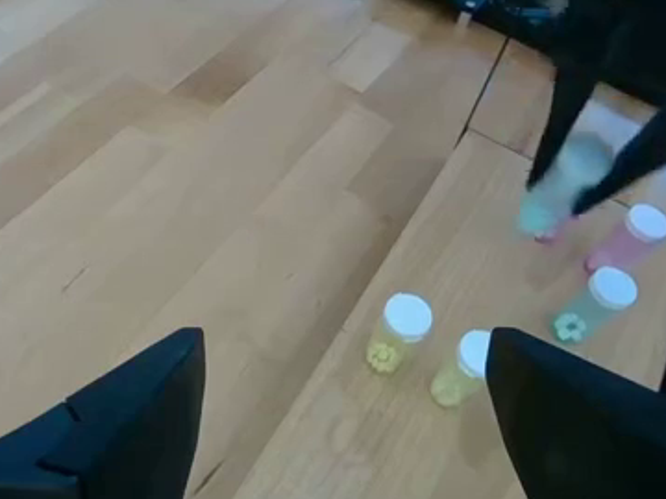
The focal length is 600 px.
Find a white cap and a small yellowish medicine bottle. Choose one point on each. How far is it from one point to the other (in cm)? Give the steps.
White cap: pixel (407, 309), depth ≈ 33.3 cm
Small yellowish medicine bottle: pixel (457, 381), depth ≈ 34.2 cm
Difference in the image plane ≈ 5.2 cm
Depth difference = 34.2 - 33.3 = 0.9 cm
Straight-line distance = sqrt(difference in the image plane^2 + depth difference^2) = sqrt(5.2^2 + 0.9^2) = 5.3 cm
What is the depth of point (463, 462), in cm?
35.1
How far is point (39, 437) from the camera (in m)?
0.065
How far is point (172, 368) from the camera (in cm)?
8.5
